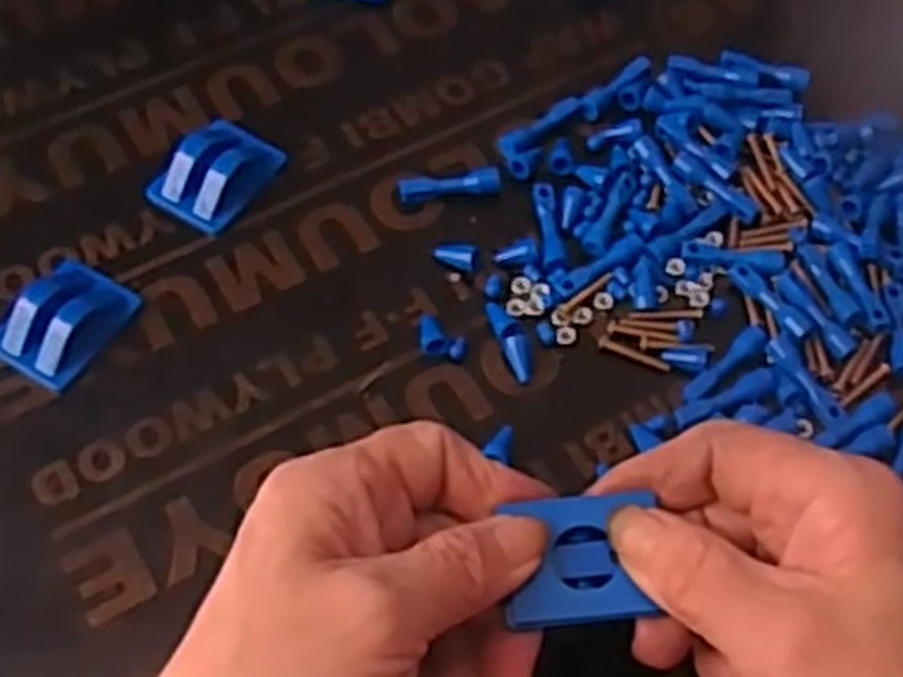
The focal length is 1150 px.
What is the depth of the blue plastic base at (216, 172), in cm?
43.2
